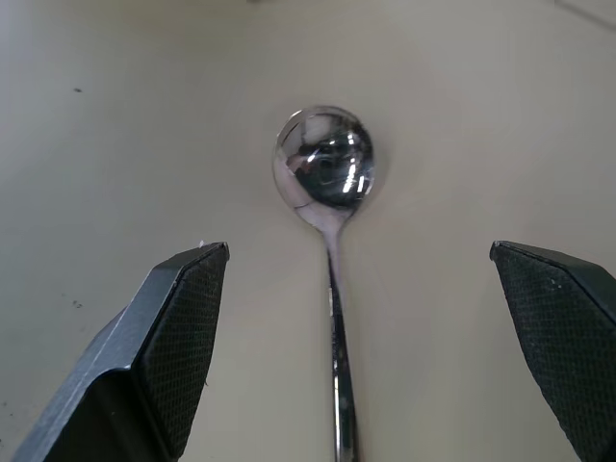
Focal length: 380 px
<question>Tell me the distance from the viewpoint to the point at (515, 254). In cm, please.</question>
<answer>9.3</answer>
<question>is the point at (354, 264) more distant from the lens than the point at (183, 256)
(yes/no)</question>
<answer>yes</answer>
<question>Is the point at (304, 119) at less than 8 centimetres from the camera? (yes/no)</question>
<answer>no</answer>
<question>What depth would a depth sensor at the camera report for the point at (589, 364)? In cm, please.</question>
<answer>6.7</answer>
<question>I want to know how far the point at (517, 260) is from the camera. In cm, please.</question>
<answer>9.2</answer>
<question>The point at (289, 192) is how far from the camera? In cm, please.</question>
<answer>15.9</answer>
